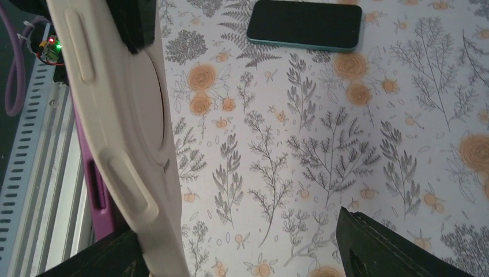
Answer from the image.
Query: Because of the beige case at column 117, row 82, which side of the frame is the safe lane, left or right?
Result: Right
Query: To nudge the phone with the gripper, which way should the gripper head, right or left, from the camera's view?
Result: Right
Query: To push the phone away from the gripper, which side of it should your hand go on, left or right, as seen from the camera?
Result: Left
